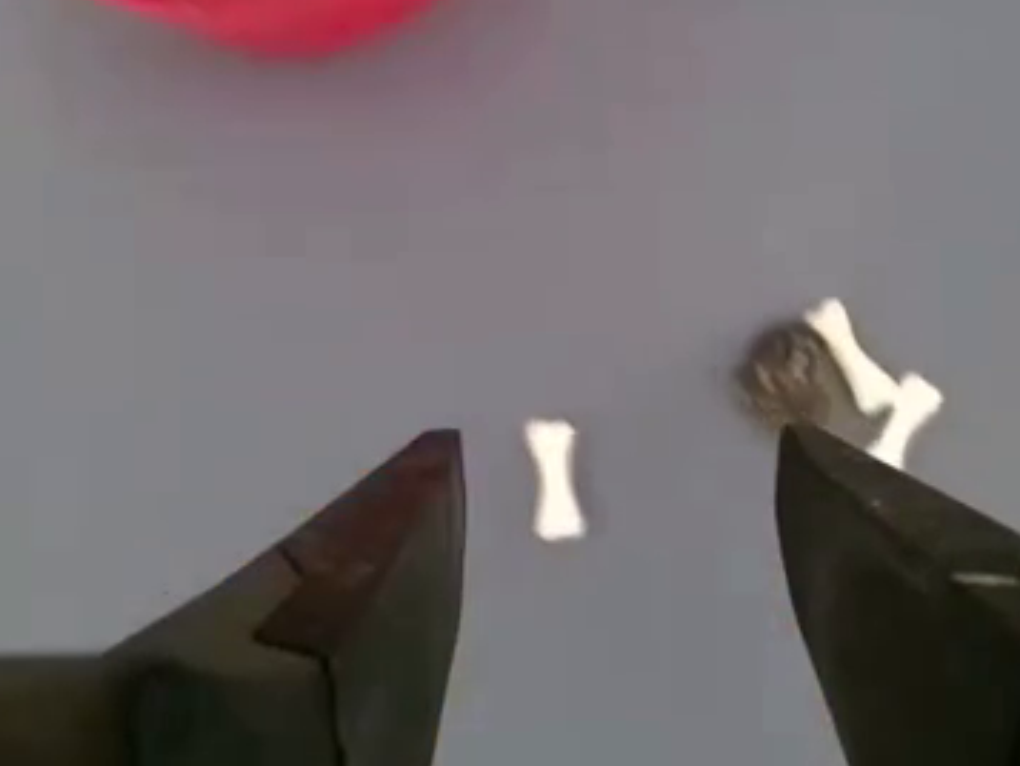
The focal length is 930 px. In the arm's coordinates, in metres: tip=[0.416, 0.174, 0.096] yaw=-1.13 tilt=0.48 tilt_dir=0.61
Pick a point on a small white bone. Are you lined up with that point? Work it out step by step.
Small white bone: pixel (550, 433)
Where the gripper would land: (620, 464)
Offset right in the image ~ -0.015 m
Offset up in the image ~ 0.007 m
Image right, in the arm's axes = (cos(yaw), sin(yaw)) = (cos(-1.13), sin(-1.13)) = (0.427, -0.904)
Image up, in the arm's axes = (-sin(yaw), cos(yaw)) = (0.904, 0.427)
Move = offset right * image right + offset up * image up = -0.015 * (0.427, -0.904) + 0.007 * (0.904, 0.427) = (0.000, 0.017) m
Goal = tip + move = (0.416, 0.174) + (0.000, 0.017) = (0.416, 0.191) m
Length of the move = sqrt(0.000**2 + 0.017**2) = 0.017 m
Lined up (within 0.02 m)? 0.017 < 0.02, so yes
